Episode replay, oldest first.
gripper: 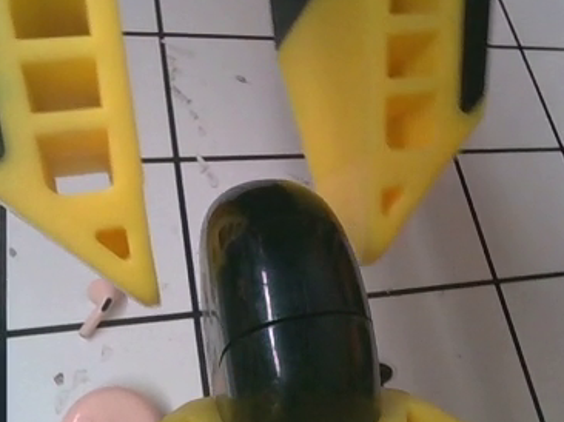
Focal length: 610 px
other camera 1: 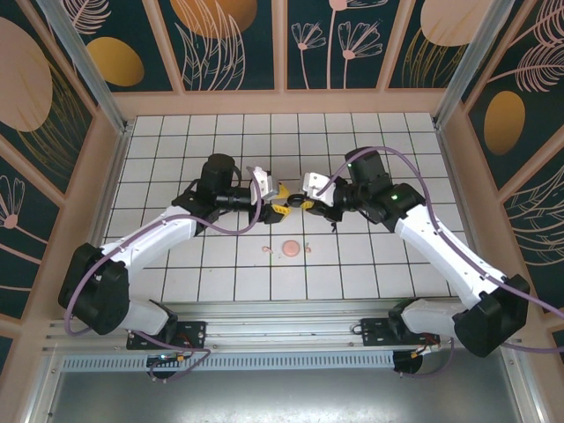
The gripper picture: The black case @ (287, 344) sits 74 mm from the camera.
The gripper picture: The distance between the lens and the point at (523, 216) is 433 mm.
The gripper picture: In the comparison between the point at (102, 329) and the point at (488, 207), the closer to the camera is the point at (102, 329).
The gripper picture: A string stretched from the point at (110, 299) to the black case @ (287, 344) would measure 268 mm.
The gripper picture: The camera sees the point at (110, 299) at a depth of 324 mm.
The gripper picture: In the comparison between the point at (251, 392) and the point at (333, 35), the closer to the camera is the point at (251, 392).
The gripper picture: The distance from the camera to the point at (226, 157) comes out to 390 mm.
